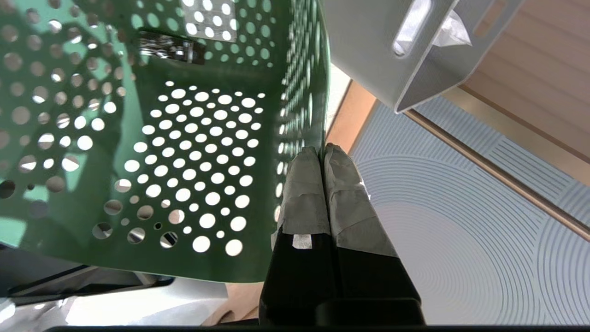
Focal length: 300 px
The spot at x=75, y=290 sits 36.0 cm from the camera.
The image puts the spot at x=31, y=293 at a depth of 32.0 cm.
The image puts the spot at x=77, y=279 at a depth of 35.6 cm.
The 3D distance between the spot at x=75, y=290 and the spot at x=53, y=315 comes to 3.0 cm.
In this image, the depth of the spot at x=57, y=292 is roughly 34.4 cm.
